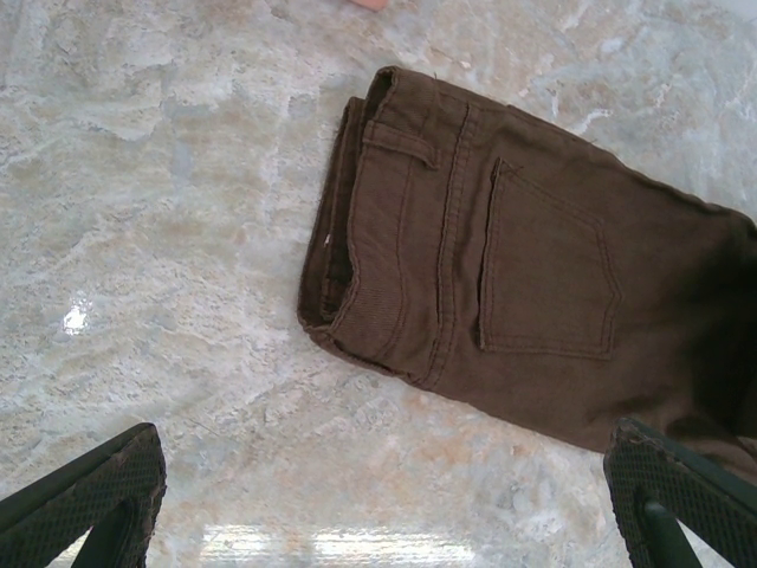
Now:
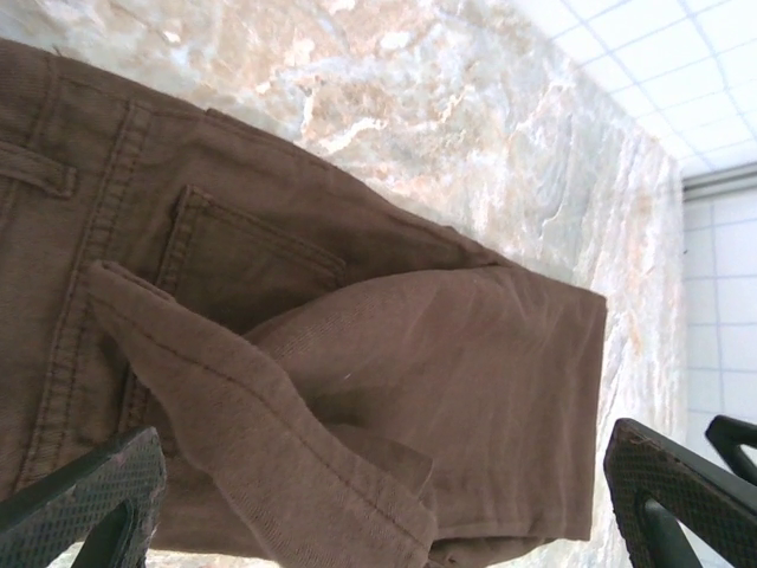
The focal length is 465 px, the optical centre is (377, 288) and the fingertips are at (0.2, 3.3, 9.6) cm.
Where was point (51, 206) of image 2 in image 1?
[429, 175]
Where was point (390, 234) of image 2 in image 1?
[637, 197]
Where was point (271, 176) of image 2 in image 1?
[547, 152]
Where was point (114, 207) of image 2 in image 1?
[462, 174]
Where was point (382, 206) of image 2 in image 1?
[630, 172]
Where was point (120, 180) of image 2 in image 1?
[463, 156]
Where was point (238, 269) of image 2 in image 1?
[528, 221]
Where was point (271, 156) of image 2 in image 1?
[547, 136]
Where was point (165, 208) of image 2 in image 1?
[487, 175]
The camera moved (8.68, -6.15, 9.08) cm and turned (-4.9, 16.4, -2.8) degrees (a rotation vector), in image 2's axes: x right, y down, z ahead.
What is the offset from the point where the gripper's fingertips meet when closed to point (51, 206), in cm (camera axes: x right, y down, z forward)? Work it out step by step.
Match in image 1: (429, 175)
Lens distortion: small
With the camera's turn undone = (429, 175) rotated by (4.9, -16.4, 2.8) degrees = (301, 130)
Disparity in x = 301 - 51 = 250 px
Pixels from centre = 301 - 377 = -76 px
Depth = (focal length * move right - pixels from centre * move ahead) / disparity = (465 * 8.68 - (-76) * 9.08) / 250 = (4036.2 - (-690.08)) / 250 = 4726.28 / 250 = 18.9 cm
Right of the camera: about -13.4 cm
Down from the camera: about -3.4 cm
Offset = (right, down, depth) - fingertips = (-13.4, -3.4, 18.9) - (0.2, 3.3, 9.6) = (-13.6, -6.7, 9.3) cm
Would closing now pinch that exact spot? no
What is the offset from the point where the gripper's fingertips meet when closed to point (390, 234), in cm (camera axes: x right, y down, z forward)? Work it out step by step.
Match in image 1: (637, 197)
Lens distortion: small
With the camera's turn undone = (637, 197) rotated by (4.9, -16.4, 2.8) degrees = (490, 176)
Disparity in x = 490 - 390 = 100 px
Pixels from centre = 490 - 377 = 113 px
Depth = (focal length * move right - pixels from centre * move ahead) / disparity = (465 * 8.68 - 113 * 9.08) / 100 = (4036.2 - 1026.04) / 100 = 3010.16 / 100 = 30.1 cm
Right of the camera = (x - centre x) * depth / focal length = (390 - 377) * 30.1 / 465 = 0.8 cm
Down from the camera = (y - centre y) * depth / focal length = (234 - 288) * 30.1 / 465 = -3.5 cm
Offset = (right, down, depth) - fingertips = (0.8, -3.5, 30.1) - (0.2, 3.3, 9.6) = (0.6, -6.8, 20.5) cm
Would closing now pinch that exact spot? no
